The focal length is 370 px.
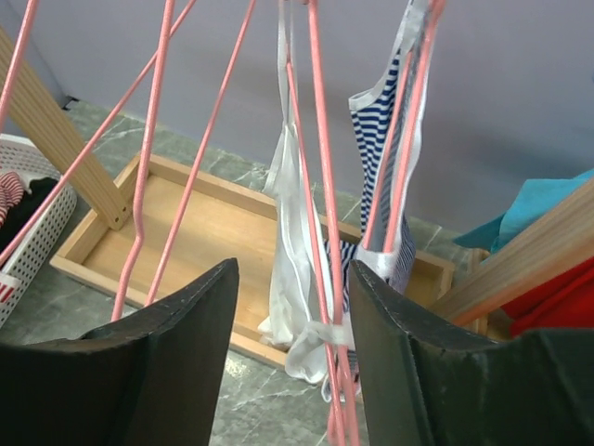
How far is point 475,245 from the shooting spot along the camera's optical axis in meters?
0.543

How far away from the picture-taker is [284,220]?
33.3cm

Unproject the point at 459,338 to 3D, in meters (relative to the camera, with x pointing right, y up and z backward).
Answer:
(0.030, -0.023, -0.070)

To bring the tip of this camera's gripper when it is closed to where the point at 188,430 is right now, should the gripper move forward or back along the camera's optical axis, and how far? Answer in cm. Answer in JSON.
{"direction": "back", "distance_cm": 6.1}

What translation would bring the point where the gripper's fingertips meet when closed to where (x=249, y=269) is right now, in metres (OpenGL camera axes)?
(-0.084, -0.061, -0.445)

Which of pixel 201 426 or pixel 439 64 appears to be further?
pixel 439 64

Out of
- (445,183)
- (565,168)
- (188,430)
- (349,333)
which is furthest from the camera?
(445,183)

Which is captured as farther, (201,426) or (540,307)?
(540,307)

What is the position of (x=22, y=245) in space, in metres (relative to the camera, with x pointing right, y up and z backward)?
(-0.396, -0.035, -0.508)

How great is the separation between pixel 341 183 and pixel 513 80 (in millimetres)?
326

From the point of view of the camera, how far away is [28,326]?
539 mm

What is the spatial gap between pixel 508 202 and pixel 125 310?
611 millimetres

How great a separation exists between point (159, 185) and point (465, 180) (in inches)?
20.54

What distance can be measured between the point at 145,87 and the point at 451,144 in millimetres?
546

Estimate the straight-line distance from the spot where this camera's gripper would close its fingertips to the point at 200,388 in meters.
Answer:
0.063

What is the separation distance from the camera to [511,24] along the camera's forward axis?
364mm

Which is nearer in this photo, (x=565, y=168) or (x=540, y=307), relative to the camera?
(x=540, y=307)

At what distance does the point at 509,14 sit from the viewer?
357 millimetres

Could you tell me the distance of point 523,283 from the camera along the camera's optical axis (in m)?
0.285

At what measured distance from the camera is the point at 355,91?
0.507m

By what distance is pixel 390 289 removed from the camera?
0.349 feet

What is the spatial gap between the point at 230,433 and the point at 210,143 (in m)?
0.506

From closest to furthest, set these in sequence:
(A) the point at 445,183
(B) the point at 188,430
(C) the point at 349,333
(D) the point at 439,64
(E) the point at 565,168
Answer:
(B) the point at 188,430 < (C) the point at 349,333 < (D) the point at 439,64 < (E) the point at 565,168 < (A) the point at 445,183

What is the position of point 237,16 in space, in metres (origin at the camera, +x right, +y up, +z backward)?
(-0.088, 0.271, -0.479)

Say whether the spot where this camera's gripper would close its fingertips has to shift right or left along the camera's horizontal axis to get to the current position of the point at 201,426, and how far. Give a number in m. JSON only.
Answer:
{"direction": "left", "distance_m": 0.022}

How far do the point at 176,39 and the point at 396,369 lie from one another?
608 mm

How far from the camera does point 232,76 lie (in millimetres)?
568
